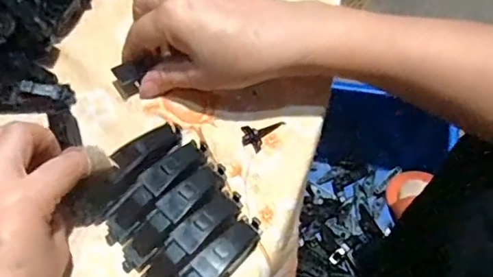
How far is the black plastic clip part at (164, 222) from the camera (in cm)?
31.4
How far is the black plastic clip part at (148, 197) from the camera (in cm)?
31.8
